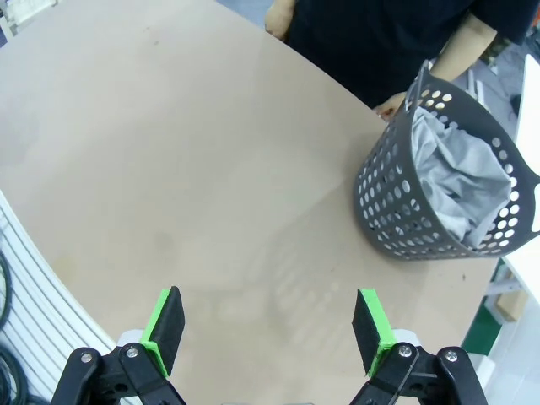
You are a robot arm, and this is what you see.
closer to camera: the surface at 237,321 or the surface at 175,59?

surface at 237,321

How far apart, point to point, are the surface at 487,151 and the surface at 186,310 in m? Just the number.

0.495

What's the camera depth reading for the surface at 487,151 in m? Just the number.

0.367

Which sits in front relative to the camera, the surface at 498,95 or the surface at 186,310?

surface at 186,310

What's the distance from my viewpoint to the surface at 165,184 in m? Just the number.

0.442

What's the depth to the surface at 26,336 in m? Just the number.

0.436

